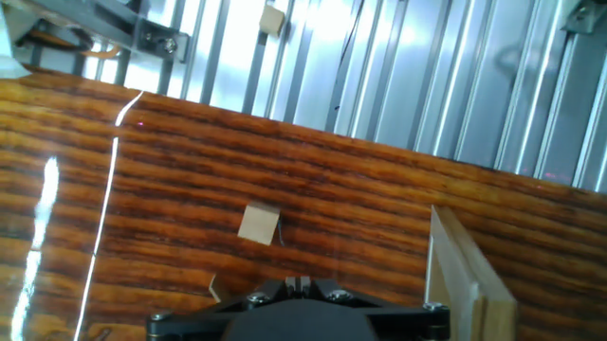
1. For a 2 cm opening, is the tiny light-tan wooden cube @ column 260, row 219 narrow enough?
no
2. Give me the depth of the tiny light-tan wooden cube @ column 260, row 219.
37.8 cm
